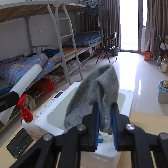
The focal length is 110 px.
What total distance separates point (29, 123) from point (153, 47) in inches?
124.35

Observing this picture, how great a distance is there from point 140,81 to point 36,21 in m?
2.659

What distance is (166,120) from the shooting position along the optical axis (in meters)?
0.313

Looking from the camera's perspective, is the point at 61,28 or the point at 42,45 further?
the point at 61,28

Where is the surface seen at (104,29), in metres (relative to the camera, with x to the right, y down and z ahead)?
(0.614, -1.712, 3.198)

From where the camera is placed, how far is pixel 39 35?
238.6cm

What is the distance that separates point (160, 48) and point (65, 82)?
236.7 centimetres

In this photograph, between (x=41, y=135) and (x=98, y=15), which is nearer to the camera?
(x=41, y=135)

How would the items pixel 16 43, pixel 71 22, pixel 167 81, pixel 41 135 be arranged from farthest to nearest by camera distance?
pixel 71 22
pixel 16 43
pixel 167 81
pixel 41 135

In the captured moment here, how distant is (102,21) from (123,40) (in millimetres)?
976

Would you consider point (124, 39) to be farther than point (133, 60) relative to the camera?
Yes

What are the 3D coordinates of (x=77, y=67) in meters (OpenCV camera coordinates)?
(-0.130, -0.293, 2.032)

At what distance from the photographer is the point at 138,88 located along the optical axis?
5.562 ft

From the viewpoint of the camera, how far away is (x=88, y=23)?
3.411 metres

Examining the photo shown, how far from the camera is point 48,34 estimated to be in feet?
8.612

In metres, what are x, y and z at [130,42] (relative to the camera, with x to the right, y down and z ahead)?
(1.481, -1.367, 3.216)

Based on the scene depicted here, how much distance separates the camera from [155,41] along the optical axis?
2.326 metres

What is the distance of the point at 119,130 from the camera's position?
0.247 feet

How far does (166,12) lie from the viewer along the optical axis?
78.32 inches

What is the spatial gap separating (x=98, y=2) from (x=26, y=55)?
86.65 inches

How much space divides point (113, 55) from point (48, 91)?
219.8 cm

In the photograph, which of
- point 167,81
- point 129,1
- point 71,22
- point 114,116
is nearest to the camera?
point 114,116

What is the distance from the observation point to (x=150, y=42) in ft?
8.769
